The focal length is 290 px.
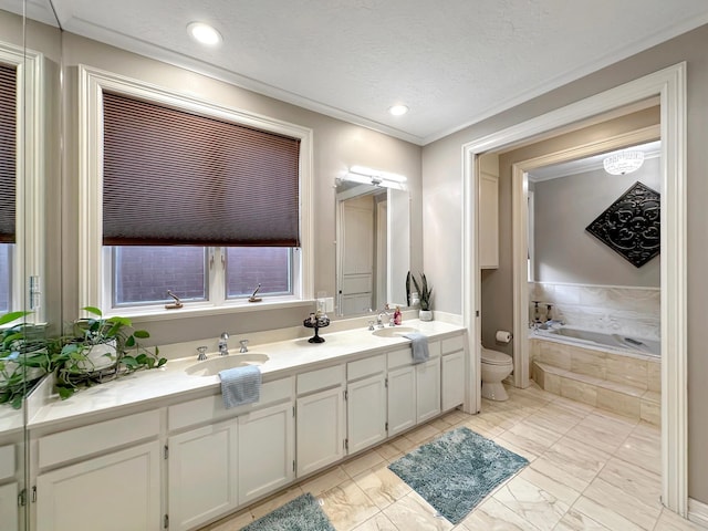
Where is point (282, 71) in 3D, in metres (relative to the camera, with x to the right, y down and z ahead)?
(-0.47, -1.29, 1.94)

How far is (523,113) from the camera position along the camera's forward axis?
89.1 inches

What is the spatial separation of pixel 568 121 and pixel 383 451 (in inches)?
105

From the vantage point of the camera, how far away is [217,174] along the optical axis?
1.96m

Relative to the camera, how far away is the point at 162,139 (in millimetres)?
1779

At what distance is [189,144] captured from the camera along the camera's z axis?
187cm

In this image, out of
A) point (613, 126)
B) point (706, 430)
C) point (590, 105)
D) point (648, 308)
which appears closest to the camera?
point (706, 430)

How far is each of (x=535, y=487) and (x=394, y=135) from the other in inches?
115

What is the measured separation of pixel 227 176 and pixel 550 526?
278cm

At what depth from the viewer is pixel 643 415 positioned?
2570 millimetres

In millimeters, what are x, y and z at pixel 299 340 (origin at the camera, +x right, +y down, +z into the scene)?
(-416, 568, 2227)

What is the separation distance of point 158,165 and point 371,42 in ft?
4.74

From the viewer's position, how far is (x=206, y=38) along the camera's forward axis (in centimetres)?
165

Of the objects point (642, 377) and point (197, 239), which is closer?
point (197, 239)

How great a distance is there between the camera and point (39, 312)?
1.31m

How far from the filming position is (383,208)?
9.28 ft

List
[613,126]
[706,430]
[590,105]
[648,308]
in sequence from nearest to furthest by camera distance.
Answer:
[706,430] < [590,105] < [613,126] < [648,308]

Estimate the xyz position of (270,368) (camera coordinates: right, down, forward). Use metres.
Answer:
(-0.47, 0.58, 1.63)

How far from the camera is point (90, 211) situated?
1.57 m

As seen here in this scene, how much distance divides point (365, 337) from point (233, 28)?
7.00 ft

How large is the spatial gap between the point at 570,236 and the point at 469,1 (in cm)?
377

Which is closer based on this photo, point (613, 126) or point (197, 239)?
point (197, 239)

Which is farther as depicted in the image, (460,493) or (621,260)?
(621,260)
